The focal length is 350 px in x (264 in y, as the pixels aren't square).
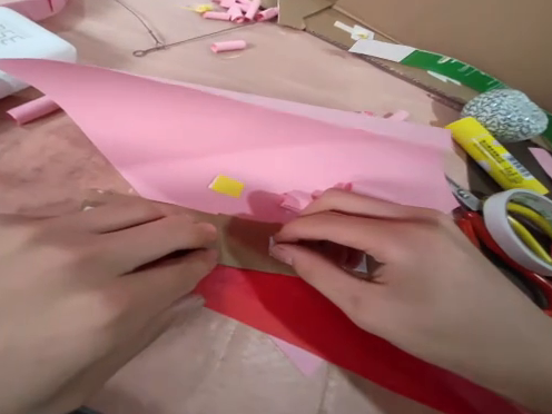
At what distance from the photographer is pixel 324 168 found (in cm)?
27.0

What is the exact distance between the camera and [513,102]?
0.37m

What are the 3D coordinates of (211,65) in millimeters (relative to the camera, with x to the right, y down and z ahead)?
(-55, -161, 275)

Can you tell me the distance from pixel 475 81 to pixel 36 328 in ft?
1.74

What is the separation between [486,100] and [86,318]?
17.12 inches

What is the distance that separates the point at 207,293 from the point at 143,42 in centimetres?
25.1

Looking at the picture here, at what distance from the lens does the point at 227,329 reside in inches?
8.37

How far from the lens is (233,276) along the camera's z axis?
8.75 inches

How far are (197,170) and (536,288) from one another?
0.30m

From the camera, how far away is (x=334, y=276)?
0.21 meters

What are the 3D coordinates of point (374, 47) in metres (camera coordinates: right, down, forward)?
(0.112, -0.232, 0.363)

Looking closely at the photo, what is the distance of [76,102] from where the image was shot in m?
0.19

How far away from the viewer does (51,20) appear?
0.721ft

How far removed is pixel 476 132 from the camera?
378mm

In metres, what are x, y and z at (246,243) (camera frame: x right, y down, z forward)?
(-0.019, 0.028, 0.232)

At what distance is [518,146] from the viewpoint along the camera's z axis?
0.47 meters
